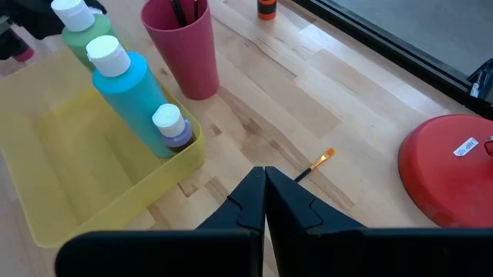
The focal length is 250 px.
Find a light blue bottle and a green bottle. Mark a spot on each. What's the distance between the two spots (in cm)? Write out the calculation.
Light blue bottle: pixel (124, 80), depth ~ 21.0 cm
Green bottle: pixel (88, 25), depth ~ 24.5 cm
Gap across the image ~ 8.2 cm
Depth gap = 24.5 - 21.0 = 3.5 cm
Straight-line distance = sqrt(gap across the image**2 + depth gap**2) = sqrt(8.2**2 + 3.5**2) = 8.9 cm
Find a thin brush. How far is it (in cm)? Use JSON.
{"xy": [331, 151], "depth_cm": 31.5}
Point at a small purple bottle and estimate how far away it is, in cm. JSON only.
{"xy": [173, 126], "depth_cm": 23.2}
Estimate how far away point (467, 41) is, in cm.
151.6
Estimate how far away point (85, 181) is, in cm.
32.1
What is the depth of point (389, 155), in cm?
30.9
